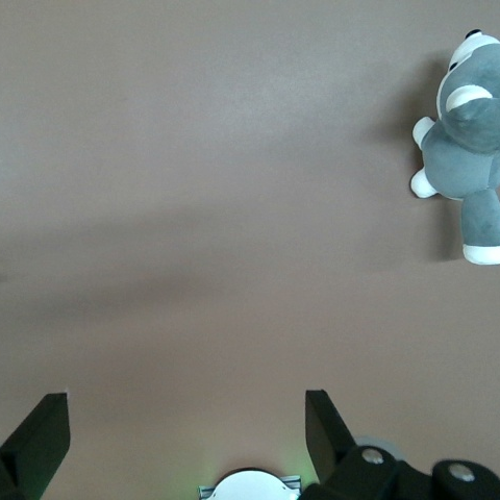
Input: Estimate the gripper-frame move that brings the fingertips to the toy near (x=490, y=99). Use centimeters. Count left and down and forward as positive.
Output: (-30.0, -18.7, 27.1)
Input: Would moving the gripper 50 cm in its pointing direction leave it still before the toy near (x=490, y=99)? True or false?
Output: false
